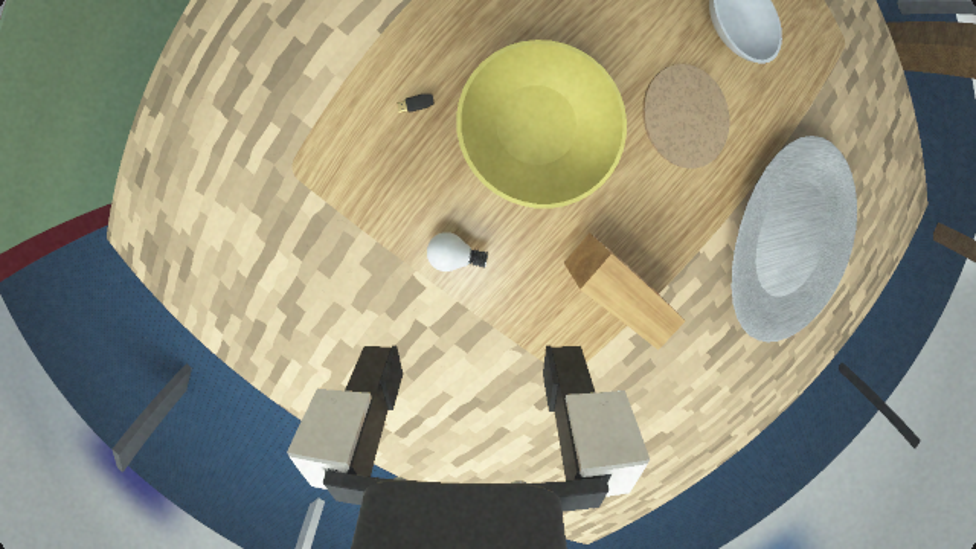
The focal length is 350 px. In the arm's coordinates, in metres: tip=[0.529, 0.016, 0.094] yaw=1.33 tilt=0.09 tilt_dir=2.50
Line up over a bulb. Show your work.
Bulb: pixel (453, 253)
Where the gripper would land: (473, 266)
Offset right in the picture ≈ -0.014 m
Offset up in the picture ≈ 0.014 m
Picture right, in the arm's axes = (cos(yaw), sin(yaw)) = (cos(1.33), sin(1.33)) = (0.238, 0.971)
Picture up, in the arm's axes = (-sin(yaw), cos(yaw)) = (-0.971, 0.238)
Move = offset right · picture right + offset up · picture up = -0.014 · (0.238, 0.971) + 0.014 · (-0.971, 0.238) = (-0.017, -0.010) m
Goal = tip + move = (0.529, 0.016) + (-0.017, -0.010) = (0.512, 0.006) m
Length of the move = √((-0.017)² + (-0.010)²) = 0.01972 m
Already lined up (within 0.02 m)? 0.01972 < 0.02, so yes
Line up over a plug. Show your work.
Plug: pixel (415, 102)
Where the gripper would land: (473, 266)
Offset right in the picture ≈ -0.039 m
Offset up in the picture ≈ 0.124 m
Picture right, in the arm's axes = (cos(yaw), sin(yaw)) = (cos(1.33), sin(1.33)) = (0.238, 0.971)
Picture up, in the arm's axes = (-sin(yaw), cos(yaw)) = (-0.971, 0.238)
Move = offset right · picture right + offset up · picture up = -0.039 · (0.238, 0.971) + 0.124 · (-0.971, 0.238) = (-0.130, -0.008) m
Goal = tip + move = (0.529, 0.016) + (-0.130, -0.008) = (0.399, 0.008) m
Length of the move = √((-0.130)² + (-0.008)²) = 0.130 m
Already lined up (within 0.02 m)? 0.130 ≥ 0.02, so no
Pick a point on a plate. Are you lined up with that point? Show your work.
Plate: pixel (793, 240)
Where the gripper would land: (473, 266)
Offset right in the picture ≈ 0.352 m
Offset up in the picture ≈ 0.019 m
Picture right, in the arm's axes = (cos(yaw), sin(yaw)) = (cos(1.33), sin(1.33)) = (0.238, 0.971)
Picture up, in the arm's axes = (-sin(yaw), cos(yaw)) = (-0.971, 0.238)
Move = offset right · picture right + offset up · picture up = 0.352 · (0.238, 0.971) + 0.019 · (-0.971, 0.238) = (0.065, 0.346) m
Goal = tip + move = (0.529, 0.016) + (0.065, 0.346) = (0.594, 0.362) m
Length of the move = √(0.065² + 0.346²) = 0.352 m
Lined up (within 0.02 m)? 0.352 ≥ 0.02, so no
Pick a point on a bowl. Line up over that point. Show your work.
Bowl: pixel (542, 124)
Where the gripper would land: (473, 266)
Offset right in the picture ≈ 0.053 m
Offset up in the picture ≈ 0.106 m
Picture right, in the arm's axes = (cos(yaw), sin(yaw)) = (cos(1.33), sin(1.33)) = (0.238, 0.971)
Picture up, in the arm's axes = (-sin(yaw), cos(yaw)) = (-0.971, 0.238)
Move = offset right · picture right + offset up · picture up = 0.053 · (0.238, 0.971) + 0.106 · (-0.971, 0.238) = (-0.090, 0.077) m
Goal = tip + move = (0.529, 0.016) + (-0.090, 0.077) = (0.439, 0.093) m
Length of the move = √((-0.090)² + 0.077²) = 0.118 m
Already lined up (within 0.02 m)? 0.118 ≥ 0.02, so no
